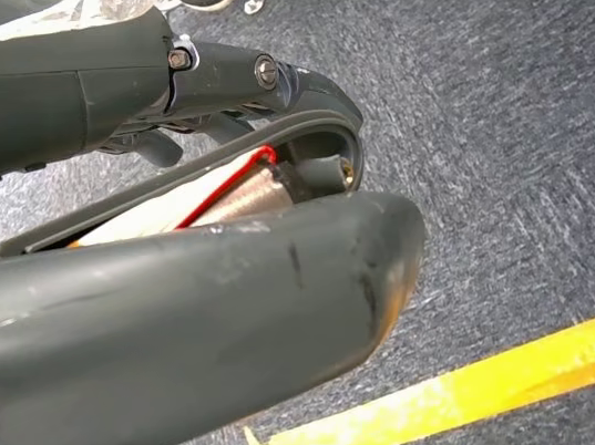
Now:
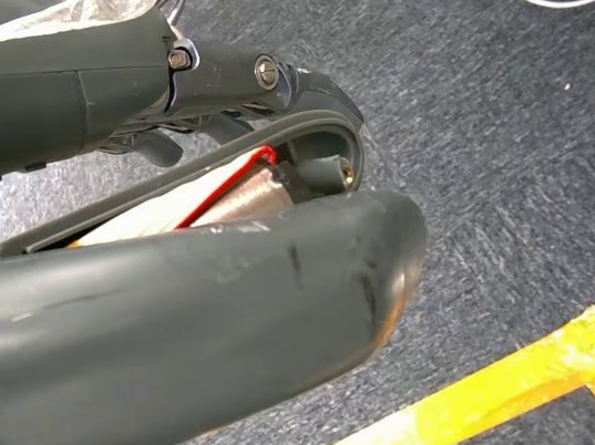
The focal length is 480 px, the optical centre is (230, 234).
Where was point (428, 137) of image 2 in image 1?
[496, 91]
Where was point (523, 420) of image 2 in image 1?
[572, 397]
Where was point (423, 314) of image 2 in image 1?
[473, 280]
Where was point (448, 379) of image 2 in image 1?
[493, 348]
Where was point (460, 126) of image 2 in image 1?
[535, 79]
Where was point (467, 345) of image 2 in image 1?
[517, 316]
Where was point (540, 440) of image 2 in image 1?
[588, 419]
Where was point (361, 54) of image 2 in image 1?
out of view
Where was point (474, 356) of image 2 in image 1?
[525, 328]
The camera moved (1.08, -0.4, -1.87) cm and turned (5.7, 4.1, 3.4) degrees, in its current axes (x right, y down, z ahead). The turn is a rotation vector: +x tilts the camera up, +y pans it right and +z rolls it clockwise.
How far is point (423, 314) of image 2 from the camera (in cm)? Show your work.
Same point in image 1: (473, 280)
Lens distortion: small
With the camera's turn undone = (473, 280) rotated by (-5.7, -4.1, -3.4) degrees = (438, 313)
Shift in x = 438 - 423 = 15 px
Pixels from centre = 438 - 230 = 208 px
Depth = (focal length * move right - pixels from centre * move ahead) / shift = (480 * 1.08 - 208 * (-1.87)) / 15 = (518.4 - (-388.96)) / 15 = 907.36 / 15 = 60.5 cm
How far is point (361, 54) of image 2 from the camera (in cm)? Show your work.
Same point in image 1: out of view, so can't triangulate
Depth by eye ~ 78.1 cm
